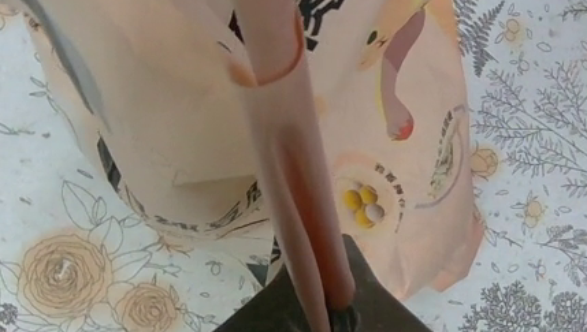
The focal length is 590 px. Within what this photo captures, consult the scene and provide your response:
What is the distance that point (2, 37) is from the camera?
0.913 feet

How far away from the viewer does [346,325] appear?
0.09 meters

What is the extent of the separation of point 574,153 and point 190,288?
239mm

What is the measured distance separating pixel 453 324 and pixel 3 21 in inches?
10.89

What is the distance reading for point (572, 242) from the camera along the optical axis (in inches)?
13.76

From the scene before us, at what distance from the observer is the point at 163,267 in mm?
292

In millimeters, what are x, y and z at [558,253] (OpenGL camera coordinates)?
(161, -53, -347)

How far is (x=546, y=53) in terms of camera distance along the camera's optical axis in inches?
13.74

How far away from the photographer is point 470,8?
33.7cm

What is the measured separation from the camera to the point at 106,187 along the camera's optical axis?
28.7 cm

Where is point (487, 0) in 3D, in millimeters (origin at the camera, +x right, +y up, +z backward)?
(114, 97, -340)

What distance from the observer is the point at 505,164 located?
0.34 m

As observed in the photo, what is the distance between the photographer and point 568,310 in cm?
34.7

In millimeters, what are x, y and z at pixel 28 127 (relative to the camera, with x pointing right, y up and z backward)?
(-121, 18, -280)

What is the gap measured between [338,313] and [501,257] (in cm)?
27.2

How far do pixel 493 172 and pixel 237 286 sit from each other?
0.16 m
